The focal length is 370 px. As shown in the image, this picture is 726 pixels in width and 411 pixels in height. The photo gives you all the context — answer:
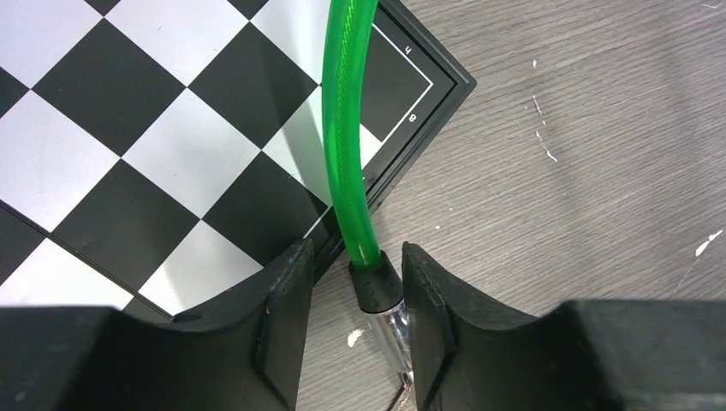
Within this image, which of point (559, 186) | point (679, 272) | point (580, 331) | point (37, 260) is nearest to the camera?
point (580, 331)

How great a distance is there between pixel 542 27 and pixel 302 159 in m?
0.152

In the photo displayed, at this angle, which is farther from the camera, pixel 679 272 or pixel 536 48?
pixel 679 272

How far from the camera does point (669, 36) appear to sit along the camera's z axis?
21.9cm

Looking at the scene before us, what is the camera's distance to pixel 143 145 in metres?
0.136

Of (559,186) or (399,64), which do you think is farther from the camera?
(559,186)

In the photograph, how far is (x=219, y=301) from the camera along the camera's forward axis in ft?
0.280

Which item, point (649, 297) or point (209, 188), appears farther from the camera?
point (649, 297)

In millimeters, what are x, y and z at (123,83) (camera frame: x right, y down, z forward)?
(-87, -45, 133)

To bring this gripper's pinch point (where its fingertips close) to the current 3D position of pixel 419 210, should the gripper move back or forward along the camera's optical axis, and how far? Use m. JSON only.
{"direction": "forward", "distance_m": 0.036}

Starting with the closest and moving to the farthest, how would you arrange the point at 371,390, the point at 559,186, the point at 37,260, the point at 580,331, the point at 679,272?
the point at 580,331 < the point at 37,260 < the point at 371,390 < the point at 559,186 < the point at 679,272

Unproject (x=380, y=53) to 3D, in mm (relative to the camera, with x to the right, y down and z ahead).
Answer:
(7, -65, 157)

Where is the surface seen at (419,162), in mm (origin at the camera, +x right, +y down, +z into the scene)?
(28, -22, 184)

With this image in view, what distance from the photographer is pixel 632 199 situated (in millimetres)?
217

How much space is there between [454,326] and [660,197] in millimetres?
226

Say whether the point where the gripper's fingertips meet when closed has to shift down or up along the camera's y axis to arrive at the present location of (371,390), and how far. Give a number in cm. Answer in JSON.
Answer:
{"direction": "down", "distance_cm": 7.3}

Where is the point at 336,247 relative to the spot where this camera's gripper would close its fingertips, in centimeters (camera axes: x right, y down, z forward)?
(-0.8, -0.1, 0.6)

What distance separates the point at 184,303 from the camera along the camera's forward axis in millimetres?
142

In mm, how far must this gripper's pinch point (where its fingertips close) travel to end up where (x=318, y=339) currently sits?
55

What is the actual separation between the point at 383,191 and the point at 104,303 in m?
0.115

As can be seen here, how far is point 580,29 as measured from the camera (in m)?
0.204

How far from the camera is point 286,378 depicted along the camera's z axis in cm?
9.5

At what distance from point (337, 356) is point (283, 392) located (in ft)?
0.297

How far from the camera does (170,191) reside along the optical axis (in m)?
0.139

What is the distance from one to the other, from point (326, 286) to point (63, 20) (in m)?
0.143

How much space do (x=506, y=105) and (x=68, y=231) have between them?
20.2cm

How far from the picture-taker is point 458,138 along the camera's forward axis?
7.43 inches
